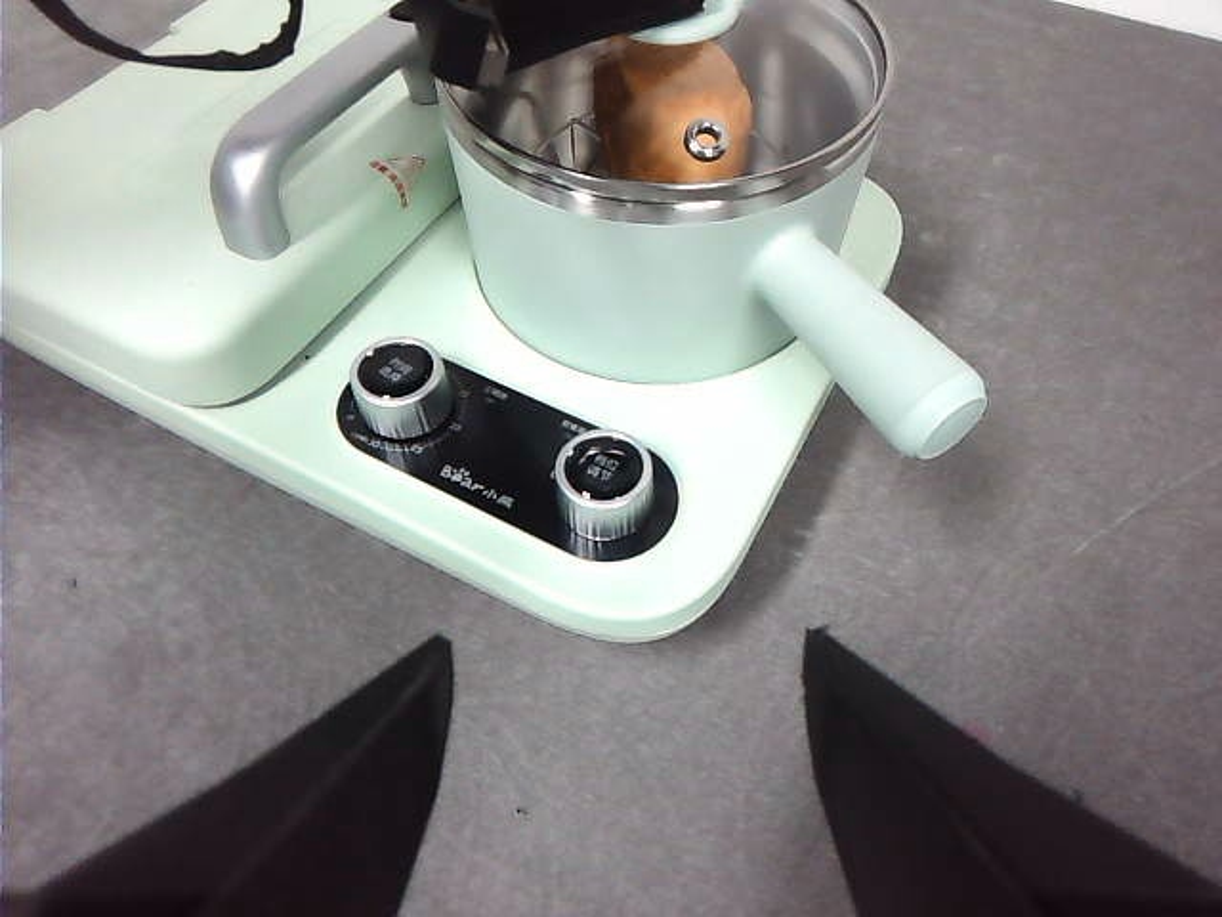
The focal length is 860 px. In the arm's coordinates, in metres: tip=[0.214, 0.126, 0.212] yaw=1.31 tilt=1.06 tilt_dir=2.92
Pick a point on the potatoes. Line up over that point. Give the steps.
Potatoes: at (659, 106)
Going straight down, the gripper lands: below the image
Gap right in the image: about 0.007 m
Gap up in the image: about 0.226 m
Image right, in the arm's axes = (cos(yaw), sin(yaw)) = (cos(1.31), sin(1.31)) = (0.258, 0.966)
Image up, in the arm's axes = (-sin(yaw), cos(yaw)) = (-0.966, 0.258)
Move = gap right * image right + gap up * image up = 0.007 * (0.258, 0.966) + 0.226 * (-0.966, 0.258) = (-0.217, 0.065) m
Goal = tip + move = (0.214, 0.126) + (-0.217, 0.065) = (-0.003, 0.191) m
Length of the move = sqrt((-0.217)^2 + 0.065^2) = 0.227 m
Lined up before moving (within 0.02 m)? 0.227 >= 0.02, so no
